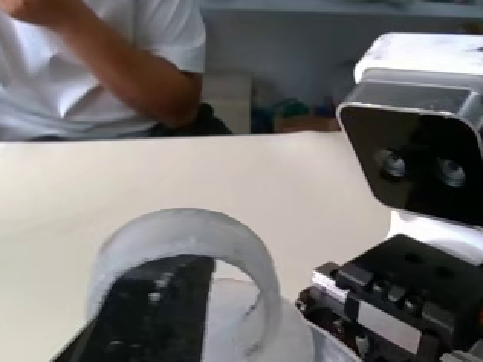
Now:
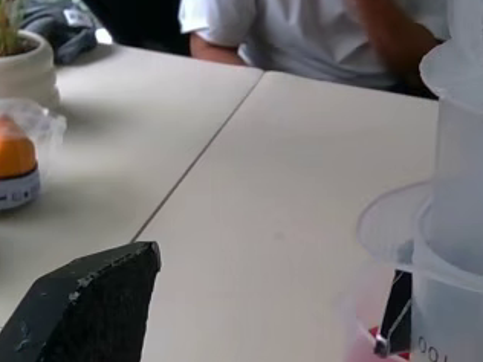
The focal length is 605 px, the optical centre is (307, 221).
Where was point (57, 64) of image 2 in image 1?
out of view
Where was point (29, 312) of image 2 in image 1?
on the gripper
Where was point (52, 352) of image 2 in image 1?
on the gripper
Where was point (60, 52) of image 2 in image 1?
out of view
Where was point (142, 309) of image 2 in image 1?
on the gripper
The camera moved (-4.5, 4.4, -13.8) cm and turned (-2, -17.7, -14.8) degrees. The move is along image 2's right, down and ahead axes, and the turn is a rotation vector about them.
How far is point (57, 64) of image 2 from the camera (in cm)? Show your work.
In image 1: out of view, so can't triangulate
Estimated depth: about 72.9 cm
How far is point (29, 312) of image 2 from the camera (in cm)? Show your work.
In image 1: it moves with the camera, so can't triangulate
Estimated depth: about 7.1 cm
